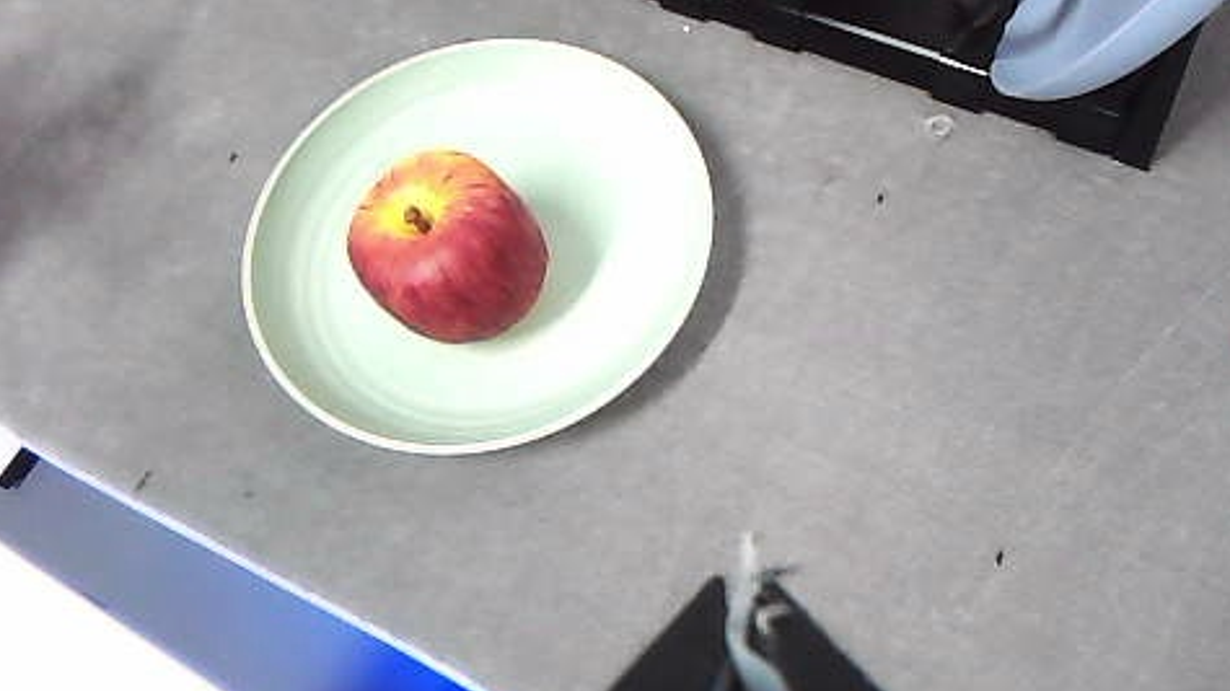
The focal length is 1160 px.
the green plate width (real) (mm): 195
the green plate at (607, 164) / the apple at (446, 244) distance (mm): 106
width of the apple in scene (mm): 75
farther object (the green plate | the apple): green plate
